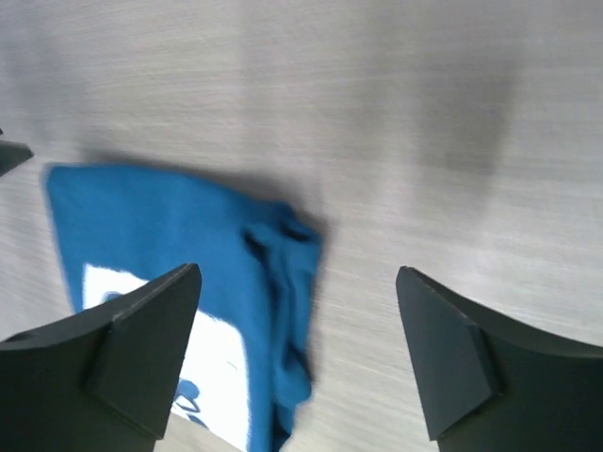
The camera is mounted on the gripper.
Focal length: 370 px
**Question:** Camera distance of point 432,107?
(a) 17.9 centimeters
(b) 8.3 centimeters
**Answer:** a

**Question:** Length of the straight line joining point 432,107 and point 35,176?
(a) 27.0 centimeters
(b) 39.7 centimeters
(c) 58.3 centimeters
**Answer:** b

**Question:** Checking: how far is point 213,193 from my camera right now?
(a) 14.7 centimeters
(b) 38.5 centimeters
(c) 23.8 centimeters
**Answer:** c

**Question:** Which is the more faraway one, point 21,235 or point 83,185?
(a) point 83,185
(b) point 21,235
**Answer:** b

**Question:** Is point 86,279 nearer to the camera than point 35,176, or the other way round?
(a) point 35,176
(b) point 86,279
**Answer:** b

**Question:** What's the straight distance from point 21,235 over to point 86,279?
(a) 19.9 centimeters
(b) 35.7 centimeters
**Answer:** a

**Question:** Estimate how far from the lens point 468,60 is.
(a) 9.3 centimeters
(b) 29.4 centimeters
(c) 16.6 centimeters
**Answer:** c

